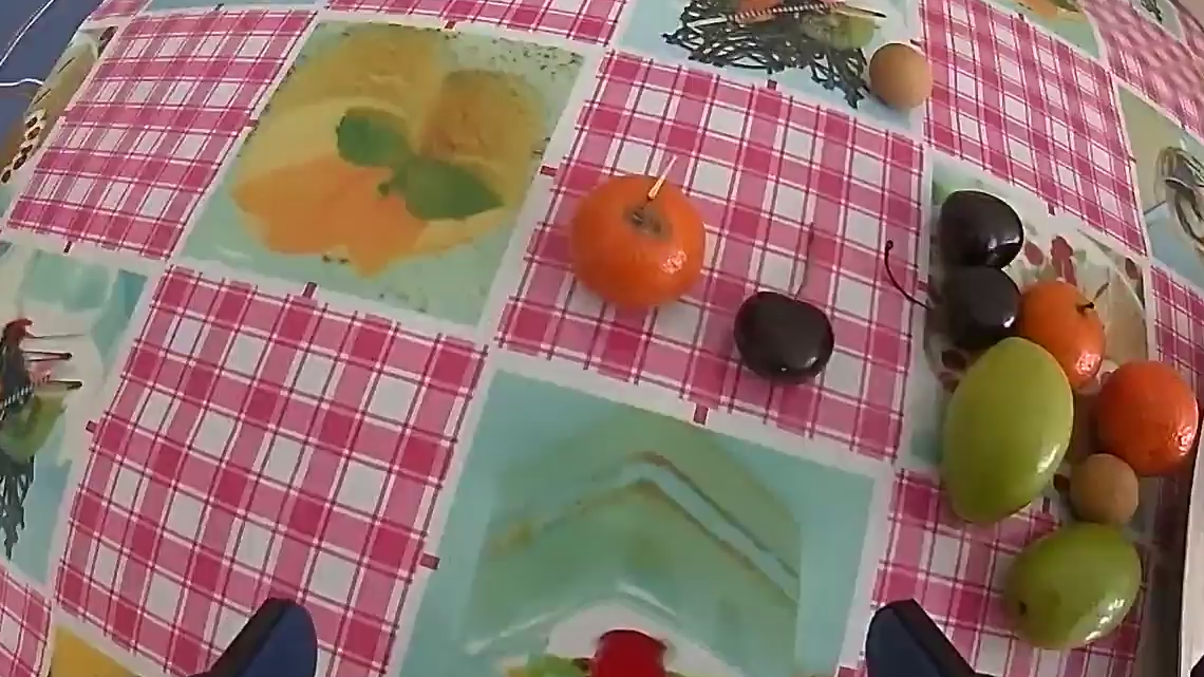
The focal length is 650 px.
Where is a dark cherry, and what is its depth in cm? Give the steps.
Location: (782, 335)
Edge pixels: (734, 320), (830, 356)
Size in pixels = √((830 - 734)² + (356 - 320)²) = 103 px
True size ≈ 2.8 cm
Distance from the camera = focal length × true size / size in pixels = 650 × 2.8 / 103 = 17.7 cm
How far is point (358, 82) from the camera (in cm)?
20.8
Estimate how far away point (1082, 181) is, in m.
0.209
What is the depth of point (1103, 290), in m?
0.195
